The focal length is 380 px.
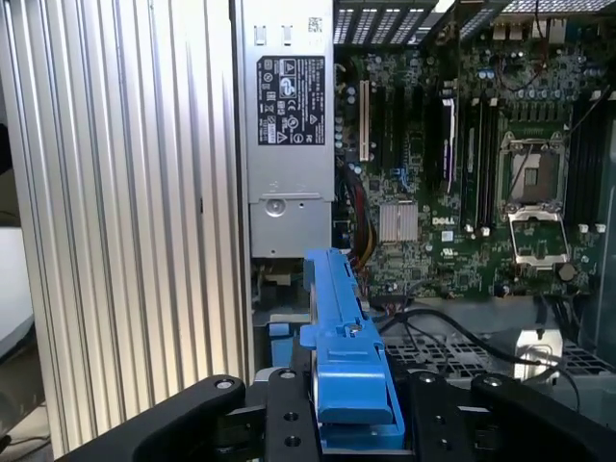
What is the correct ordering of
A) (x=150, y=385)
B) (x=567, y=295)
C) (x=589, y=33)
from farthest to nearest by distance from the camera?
(x=150, y=385) → (x=567, y=295) → (x=589, y=33)

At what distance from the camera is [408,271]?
46.9 cm

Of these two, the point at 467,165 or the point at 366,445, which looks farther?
the point at 467,165

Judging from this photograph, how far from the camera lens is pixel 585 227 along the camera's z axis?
1.452 ft

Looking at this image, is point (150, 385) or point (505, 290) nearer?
point (505, 290)

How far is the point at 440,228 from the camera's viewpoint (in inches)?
18.12

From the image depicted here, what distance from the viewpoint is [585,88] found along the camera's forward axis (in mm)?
436

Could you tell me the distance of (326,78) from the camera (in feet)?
0.95

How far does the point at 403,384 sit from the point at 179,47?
1.568 feet

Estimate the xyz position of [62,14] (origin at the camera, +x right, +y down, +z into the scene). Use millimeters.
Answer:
(-289, -261, 444)

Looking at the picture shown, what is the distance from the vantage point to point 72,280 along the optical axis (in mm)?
499

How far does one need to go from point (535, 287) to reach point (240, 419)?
0.48 m

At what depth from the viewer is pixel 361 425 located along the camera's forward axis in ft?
0.33

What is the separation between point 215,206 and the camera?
0.49m

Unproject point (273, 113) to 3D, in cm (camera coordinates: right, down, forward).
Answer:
(-2.6, -9.4, 29.1)

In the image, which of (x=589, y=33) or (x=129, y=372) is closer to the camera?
(x=589, y=33)

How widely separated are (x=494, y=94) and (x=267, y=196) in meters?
0.31

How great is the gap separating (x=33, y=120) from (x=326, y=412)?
0.55 m

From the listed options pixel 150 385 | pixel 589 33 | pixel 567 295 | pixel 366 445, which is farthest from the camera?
pixel 150 385

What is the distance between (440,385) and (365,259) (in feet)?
0.98

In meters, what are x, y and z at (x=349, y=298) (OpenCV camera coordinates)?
(0.019, 0.028, 0.168)

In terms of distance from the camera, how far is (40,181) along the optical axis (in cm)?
48.7

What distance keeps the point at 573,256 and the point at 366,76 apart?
334 millimetres
